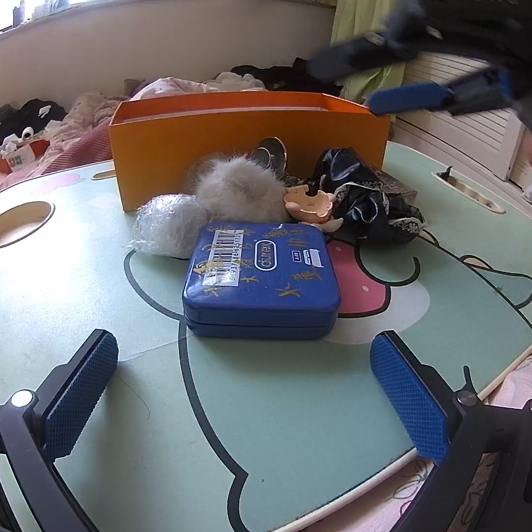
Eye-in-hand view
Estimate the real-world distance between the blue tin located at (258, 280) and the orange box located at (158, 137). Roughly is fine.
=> 13 centimeters
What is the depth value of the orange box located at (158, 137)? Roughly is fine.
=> 19 centimeters
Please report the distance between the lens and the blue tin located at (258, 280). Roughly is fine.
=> 12 centimeters
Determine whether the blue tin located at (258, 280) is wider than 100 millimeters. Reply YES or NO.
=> NO
